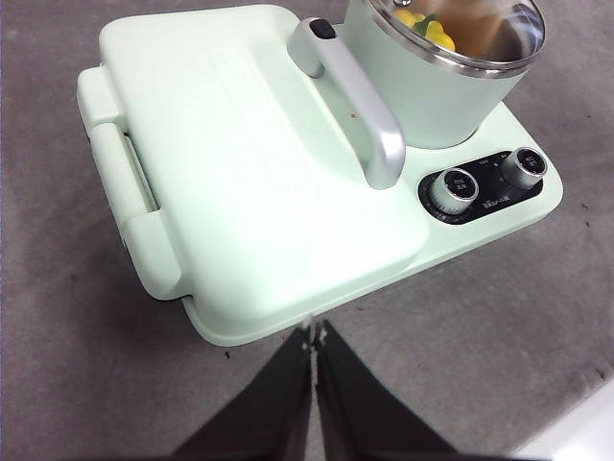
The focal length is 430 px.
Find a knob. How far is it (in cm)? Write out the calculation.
Position in the image: (455, 189)
Edges: (438, 209), (468, 173)
Size in pixels = sqrt((468 - 438)**2 + (209 - 173)**2) = 47 px
True size ~ 3.8 cm
Depth = focal length * true size / size in pixels = 430 * 3.8 / 47 = 34.8 cm
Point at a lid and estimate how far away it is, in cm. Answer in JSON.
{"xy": [478, 37], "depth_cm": 40.3}
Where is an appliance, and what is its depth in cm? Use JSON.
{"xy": [273, 196], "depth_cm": 28.0}
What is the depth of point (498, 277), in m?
0.403
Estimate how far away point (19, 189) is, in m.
0.334
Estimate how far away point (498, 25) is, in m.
0.388
